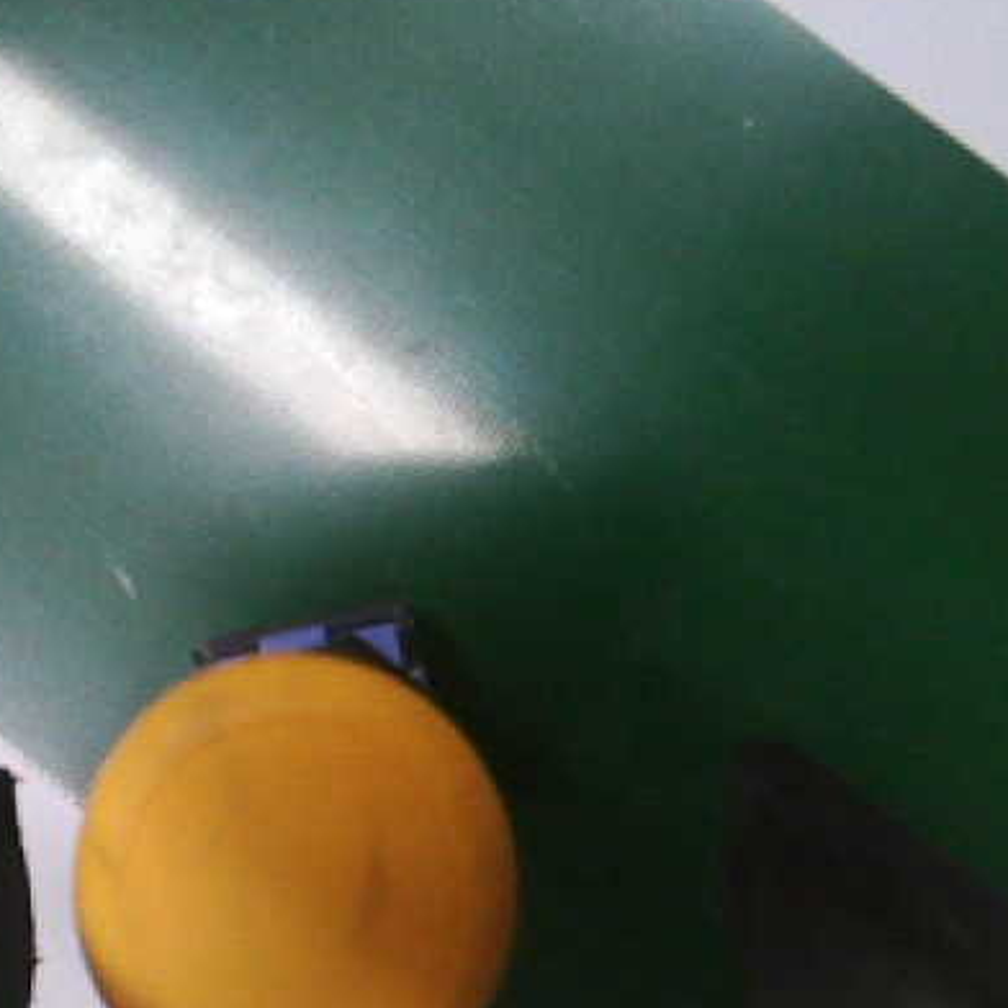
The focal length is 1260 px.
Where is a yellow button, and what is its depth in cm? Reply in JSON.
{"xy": [297, 865], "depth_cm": 9.5}
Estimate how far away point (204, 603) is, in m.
0.181
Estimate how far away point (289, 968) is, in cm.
9.4
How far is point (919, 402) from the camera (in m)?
0.176
